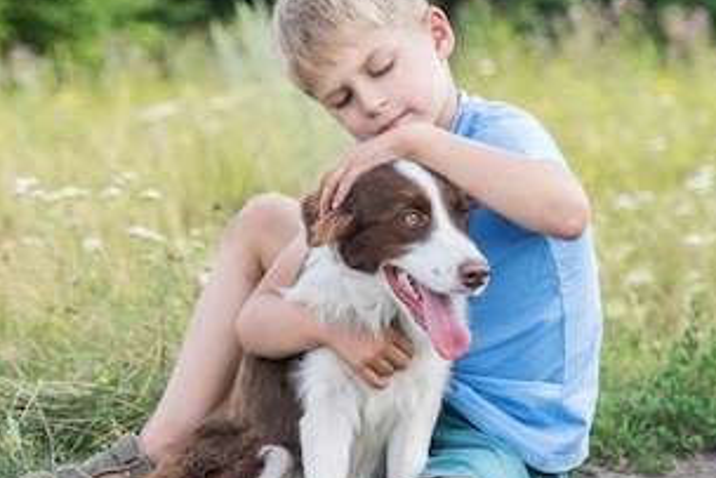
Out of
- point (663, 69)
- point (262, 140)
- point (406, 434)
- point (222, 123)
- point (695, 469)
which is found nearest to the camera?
point (406, 434)

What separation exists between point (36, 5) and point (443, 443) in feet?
47.4

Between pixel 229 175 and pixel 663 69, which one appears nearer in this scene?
pixel 229 175

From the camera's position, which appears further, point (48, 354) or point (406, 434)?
point (48, 354)

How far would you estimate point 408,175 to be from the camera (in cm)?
362

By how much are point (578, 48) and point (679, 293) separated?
16.4 feet

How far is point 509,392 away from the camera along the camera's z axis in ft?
13.3

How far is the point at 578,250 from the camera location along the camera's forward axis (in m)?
4.13

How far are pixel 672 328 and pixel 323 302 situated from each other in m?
3.10

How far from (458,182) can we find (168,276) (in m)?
2.32

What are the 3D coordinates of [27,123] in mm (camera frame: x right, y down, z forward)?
(-1994, -697, 9567)

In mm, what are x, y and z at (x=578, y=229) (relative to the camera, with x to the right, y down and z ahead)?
(537, -23, 3827)

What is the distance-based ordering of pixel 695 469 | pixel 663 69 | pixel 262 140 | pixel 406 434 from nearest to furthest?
pixel 406 434 < pixel 695 469 < pixel 262 140 < pixel 663 69

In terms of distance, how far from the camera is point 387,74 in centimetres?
400

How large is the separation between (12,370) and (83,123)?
4285 millimetres

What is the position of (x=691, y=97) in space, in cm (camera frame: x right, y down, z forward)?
(222, -94, 1041)

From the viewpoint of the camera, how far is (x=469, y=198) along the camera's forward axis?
147 inches

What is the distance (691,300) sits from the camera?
22.1 ft

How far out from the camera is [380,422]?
3929 millimetres

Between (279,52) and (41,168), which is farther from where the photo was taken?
(41,168)

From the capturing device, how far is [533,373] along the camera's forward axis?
4.06m

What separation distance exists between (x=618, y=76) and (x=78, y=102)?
3.73m

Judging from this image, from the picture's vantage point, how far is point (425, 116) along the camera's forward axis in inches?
159
